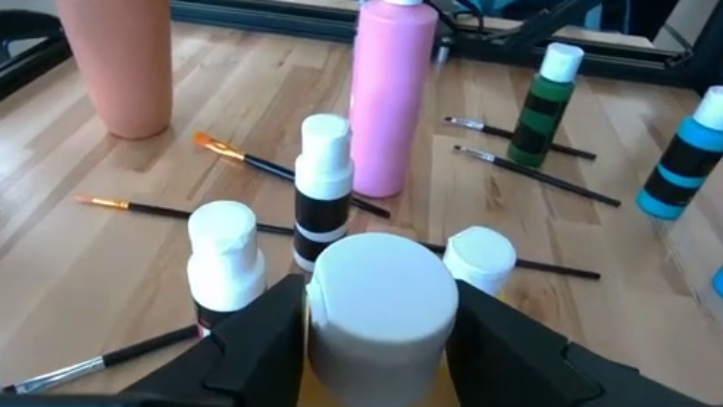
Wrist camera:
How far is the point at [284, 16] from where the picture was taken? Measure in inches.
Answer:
24.8 inches
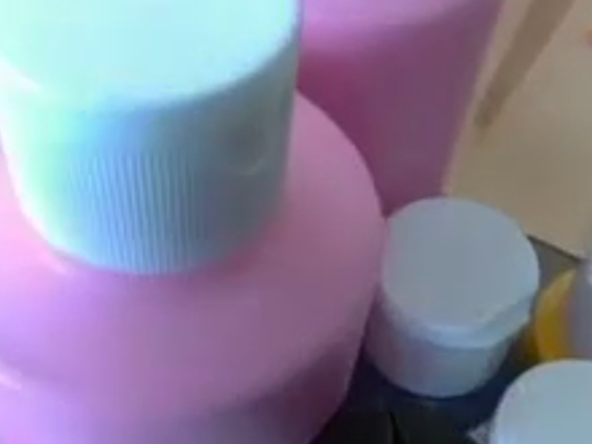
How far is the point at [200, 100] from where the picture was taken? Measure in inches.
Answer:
2.8 inches
